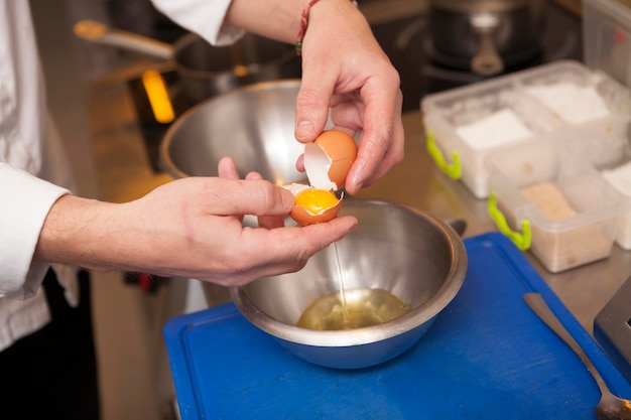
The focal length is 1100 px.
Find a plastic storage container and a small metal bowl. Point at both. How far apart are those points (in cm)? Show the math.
Plastic storage container: pixel (552, 204), depth: about 103.0 cm
Small metal bowl: pixel (364, 265), depth: about 100.1 cm
Offset in the image plane: about 18.7 cm
Depth offset = 103.0 - 100.1 = 2.9 cm
Total distance = sqrt(offset in the image plane^2 + depth offset^2) = sqrt(18.7^2 + 2.9^2) = 18.9 cm
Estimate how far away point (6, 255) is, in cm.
82.9
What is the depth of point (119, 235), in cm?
82.2
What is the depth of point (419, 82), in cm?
135.4
